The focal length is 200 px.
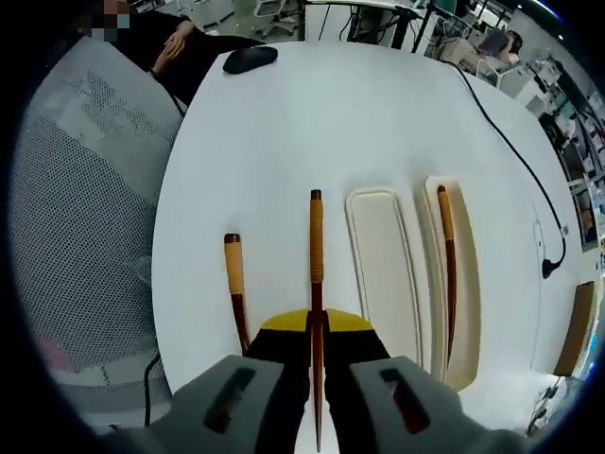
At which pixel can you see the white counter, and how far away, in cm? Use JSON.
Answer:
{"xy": [312, 123], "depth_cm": 22.1}

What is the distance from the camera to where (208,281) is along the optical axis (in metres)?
0.166

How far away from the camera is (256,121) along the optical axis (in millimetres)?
223

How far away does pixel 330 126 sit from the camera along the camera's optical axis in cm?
22.0

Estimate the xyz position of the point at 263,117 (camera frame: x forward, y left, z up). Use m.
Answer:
(0.225, 0.062, 0.131)

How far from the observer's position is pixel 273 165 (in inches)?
7.96

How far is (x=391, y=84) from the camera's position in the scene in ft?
0.838

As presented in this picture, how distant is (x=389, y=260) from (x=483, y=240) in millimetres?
141

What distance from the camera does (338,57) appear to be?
28.0cm

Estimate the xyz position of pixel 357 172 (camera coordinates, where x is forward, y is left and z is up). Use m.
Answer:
(0.201, -0.047, 0.051)

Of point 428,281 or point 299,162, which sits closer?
point 428,281

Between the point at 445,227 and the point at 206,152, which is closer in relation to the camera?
the point at 445,227

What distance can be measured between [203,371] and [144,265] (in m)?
0.154

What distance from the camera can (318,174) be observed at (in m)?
0.199

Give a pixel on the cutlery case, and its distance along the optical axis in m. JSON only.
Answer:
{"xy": [383, 274], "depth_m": 0.169}

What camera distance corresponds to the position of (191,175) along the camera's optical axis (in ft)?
0.656

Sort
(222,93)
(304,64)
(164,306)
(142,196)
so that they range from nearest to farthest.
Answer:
(164,306), (142,196), (222,93), (304,64)

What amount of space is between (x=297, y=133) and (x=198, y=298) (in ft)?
0.675

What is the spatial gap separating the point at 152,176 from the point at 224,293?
0.662ft
